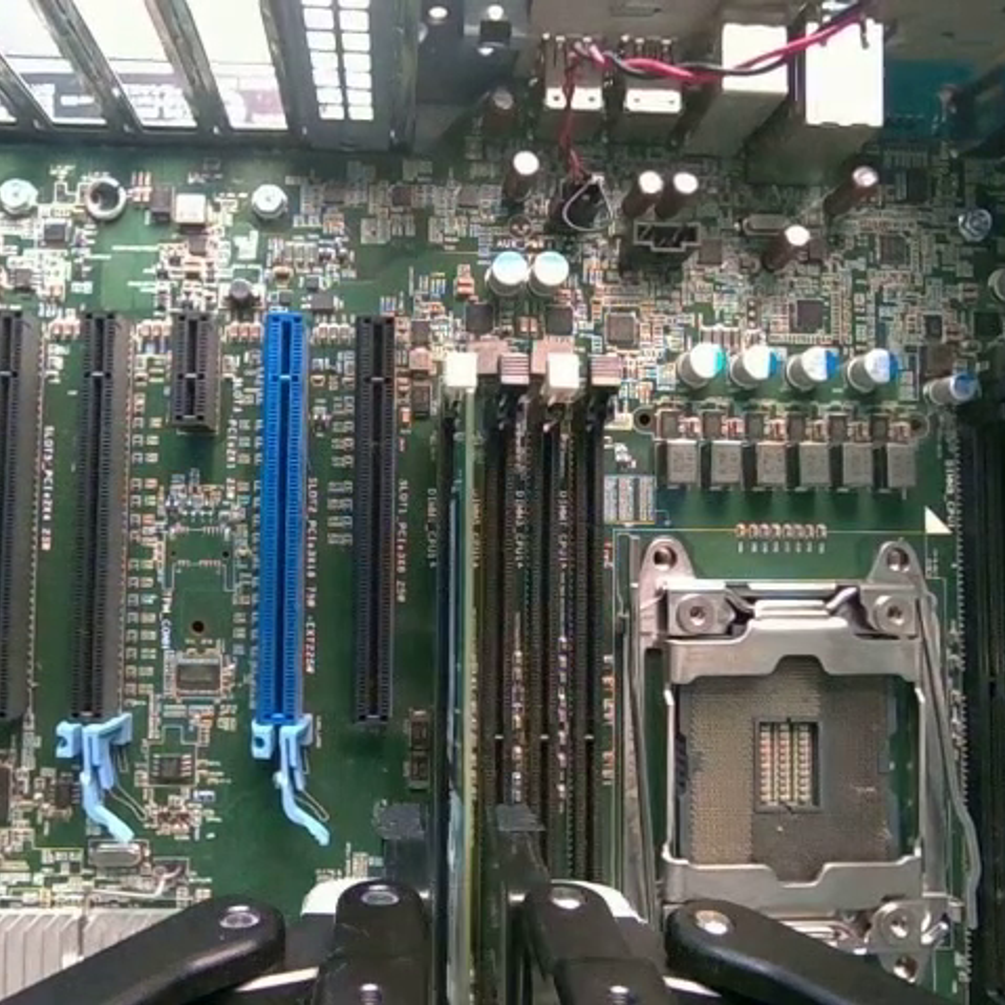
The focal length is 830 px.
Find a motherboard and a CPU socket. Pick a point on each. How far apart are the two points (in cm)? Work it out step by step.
Motherboard: pixel (187, 838), depth ≈ 18.6 cm
CPU socket: pixel (800, 737), depth ≈ 19.0 cm
Difference in the image plane ≈ 14.2 cm
Depth difference = 19.0 - 18.6 = 0.4 cm
Straight-line distance = √(difference in the image plane² + depth difference²) = √(14.2² + 0.4²) = 14.2 cm
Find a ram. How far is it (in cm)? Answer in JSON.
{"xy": [468, 611], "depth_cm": 18.7}
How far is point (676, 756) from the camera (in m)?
0.188
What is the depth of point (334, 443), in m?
0.192
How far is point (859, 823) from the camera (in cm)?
18.9
